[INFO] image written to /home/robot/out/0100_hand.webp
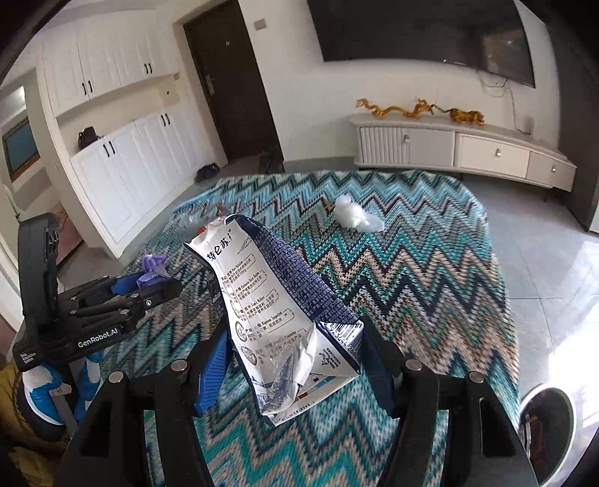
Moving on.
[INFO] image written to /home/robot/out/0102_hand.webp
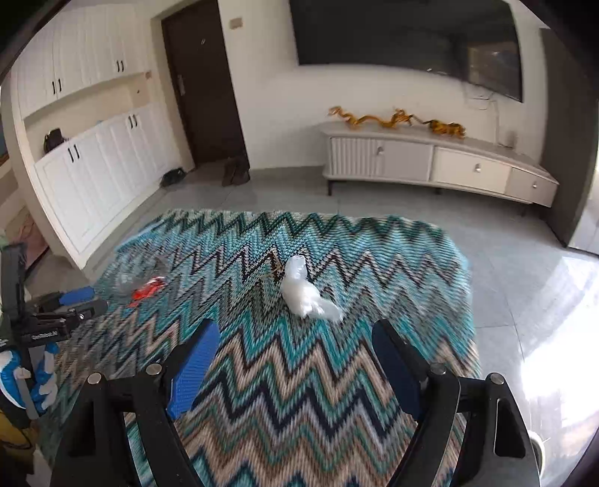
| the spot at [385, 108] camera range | 1103mm |
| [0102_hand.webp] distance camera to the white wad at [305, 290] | 227mm |
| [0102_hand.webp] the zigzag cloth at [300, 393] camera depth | 181mm |
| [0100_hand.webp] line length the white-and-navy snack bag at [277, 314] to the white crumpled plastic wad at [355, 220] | 199mm |
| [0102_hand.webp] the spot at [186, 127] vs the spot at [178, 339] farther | the spot at [186, 127] |
